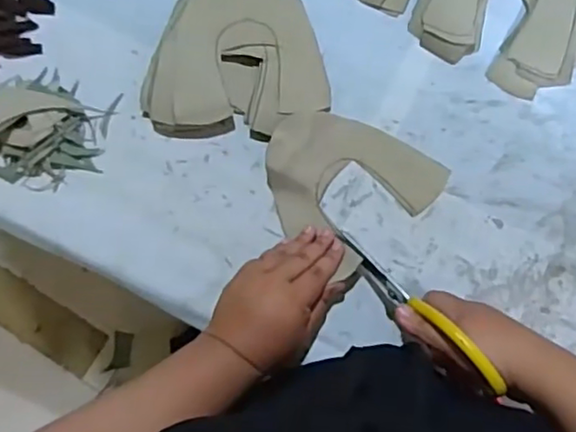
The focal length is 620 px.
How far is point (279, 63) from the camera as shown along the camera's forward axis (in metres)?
0.611

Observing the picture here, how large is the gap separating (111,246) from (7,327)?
97.3 centimetres

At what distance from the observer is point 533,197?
0.599 meters

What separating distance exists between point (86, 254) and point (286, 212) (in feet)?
0.635

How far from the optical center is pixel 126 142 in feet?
2.086

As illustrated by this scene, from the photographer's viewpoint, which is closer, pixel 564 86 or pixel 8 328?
pixel 564 86

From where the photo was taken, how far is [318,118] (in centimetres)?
61.1

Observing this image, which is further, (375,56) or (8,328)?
(8,328)

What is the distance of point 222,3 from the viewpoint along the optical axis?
63.4 cm

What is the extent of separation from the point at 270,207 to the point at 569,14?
37.1 cm

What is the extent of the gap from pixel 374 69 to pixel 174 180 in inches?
9.07

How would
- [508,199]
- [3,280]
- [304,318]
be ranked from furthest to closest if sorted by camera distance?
[3,280] > [508,199] > [304,318]

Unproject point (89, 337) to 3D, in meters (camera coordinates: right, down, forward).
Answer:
(-0.426, 0.263, 1.427)

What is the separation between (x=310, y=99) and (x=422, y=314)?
243 millimetres

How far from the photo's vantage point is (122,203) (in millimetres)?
626

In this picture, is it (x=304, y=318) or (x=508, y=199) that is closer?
(x=304, y=318)

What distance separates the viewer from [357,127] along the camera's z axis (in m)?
0.618

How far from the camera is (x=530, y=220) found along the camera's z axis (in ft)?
1.956

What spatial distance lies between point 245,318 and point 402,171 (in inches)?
8.43

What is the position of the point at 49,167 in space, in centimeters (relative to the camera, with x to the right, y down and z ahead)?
(-22.7, -4.8, 62.8)

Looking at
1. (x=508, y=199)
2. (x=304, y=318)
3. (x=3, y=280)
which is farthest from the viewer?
(x=3, y=280)

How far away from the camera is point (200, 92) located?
60.6 cm

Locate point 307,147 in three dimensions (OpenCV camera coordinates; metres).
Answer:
(0.020, -0.068, 0.608)
